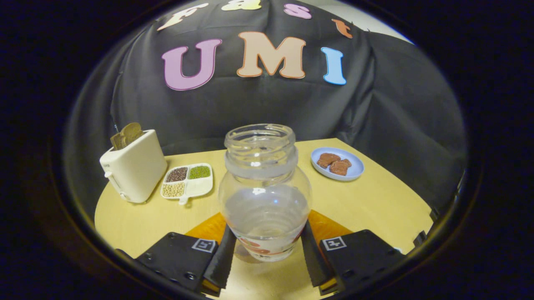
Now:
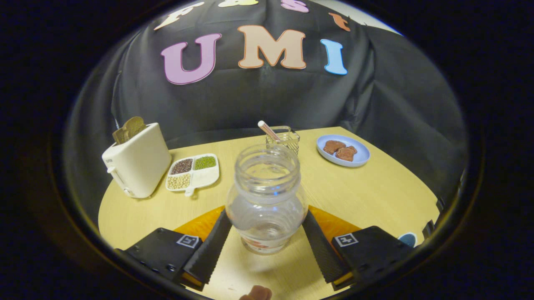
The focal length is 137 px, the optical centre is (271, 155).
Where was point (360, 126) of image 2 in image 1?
[357, 138]
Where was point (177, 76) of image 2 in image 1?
[177, 82]
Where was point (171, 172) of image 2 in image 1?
[166, 180]
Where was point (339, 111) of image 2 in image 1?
[336, 122]
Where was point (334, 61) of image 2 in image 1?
[333, 71]
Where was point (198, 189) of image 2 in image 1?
[192, 198]
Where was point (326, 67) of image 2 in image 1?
[325, 77]
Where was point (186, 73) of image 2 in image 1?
[185, 79]
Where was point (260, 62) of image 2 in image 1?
[259, 71]
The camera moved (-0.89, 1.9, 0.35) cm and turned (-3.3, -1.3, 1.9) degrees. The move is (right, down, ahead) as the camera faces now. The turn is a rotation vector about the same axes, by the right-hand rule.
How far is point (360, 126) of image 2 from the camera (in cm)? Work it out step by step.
Match in image 1: (357, 138)
Lens distortion: too large to triangulate
Depth by eye ~ 79.3 cm
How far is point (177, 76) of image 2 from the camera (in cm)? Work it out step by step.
Match in image 1: (177, 82)
Lens distortion: too large to triangulate
Depth by eye ~ 40.8 cm
